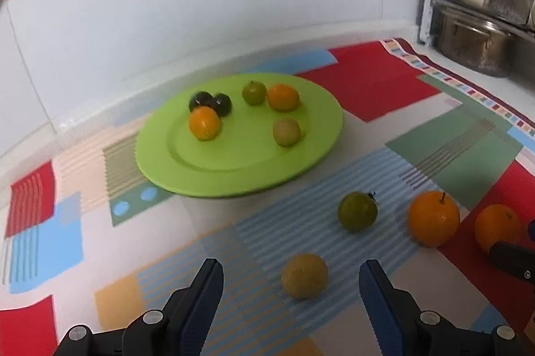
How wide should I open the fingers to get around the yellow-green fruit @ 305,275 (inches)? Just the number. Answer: 1.1
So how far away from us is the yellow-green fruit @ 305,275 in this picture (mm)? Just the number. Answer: 153
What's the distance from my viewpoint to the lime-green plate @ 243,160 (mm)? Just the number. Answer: 249
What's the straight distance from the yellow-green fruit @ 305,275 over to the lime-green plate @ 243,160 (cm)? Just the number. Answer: 13.4
